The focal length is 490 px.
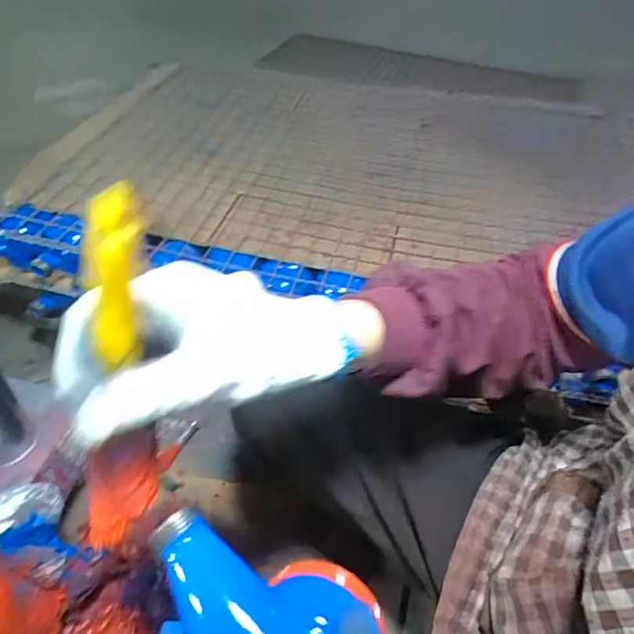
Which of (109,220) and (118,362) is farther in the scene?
(118,362)

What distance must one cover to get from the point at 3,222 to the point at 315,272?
1.629 ft

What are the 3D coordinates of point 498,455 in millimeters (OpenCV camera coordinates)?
(174, 133, 470)

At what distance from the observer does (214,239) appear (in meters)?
0.753

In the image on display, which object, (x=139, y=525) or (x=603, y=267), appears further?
(x=139, y=525)

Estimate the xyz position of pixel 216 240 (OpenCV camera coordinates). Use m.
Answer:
(-0.154, -0.117, 0.749)

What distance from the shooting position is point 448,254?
747 mm

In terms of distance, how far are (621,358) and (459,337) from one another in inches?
3.86

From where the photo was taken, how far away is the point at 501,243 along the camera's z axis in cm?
78.1

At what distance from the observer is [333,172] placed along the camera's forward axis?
905 millimetres

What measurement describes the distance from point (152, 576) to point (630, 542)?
64.2cm

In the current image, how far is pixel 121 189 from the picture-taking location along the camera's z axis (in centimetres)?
18.8

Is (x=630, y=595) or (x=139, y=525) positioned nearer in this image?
(x=630, y=595)

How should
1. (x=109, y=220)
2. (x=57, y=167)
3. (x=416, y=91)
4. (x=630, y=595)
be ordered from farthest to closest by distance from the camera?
1. (x=416, y=91)
2. (x=57, y=167)
3. (x=630, y=595)
4. (x=109, y=220)

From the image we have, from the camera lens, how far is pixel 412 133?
3.347 ft

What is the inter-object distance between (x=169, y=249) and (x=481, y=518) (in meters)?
0.534

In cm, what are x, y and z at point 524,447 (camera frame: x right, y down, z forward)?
(19.5, 12.3, 46.0)

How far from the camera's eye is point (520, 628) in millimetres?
332

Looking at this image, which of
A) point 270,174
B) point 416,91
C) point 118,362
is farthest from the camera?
point 416,91

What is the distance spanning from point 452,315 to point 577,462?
224mm

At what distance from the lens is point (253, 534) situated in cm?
74.4

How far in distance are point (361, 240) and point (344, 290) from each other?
0.119 metres

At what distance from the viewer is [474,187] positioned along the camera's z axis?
92.5 cm
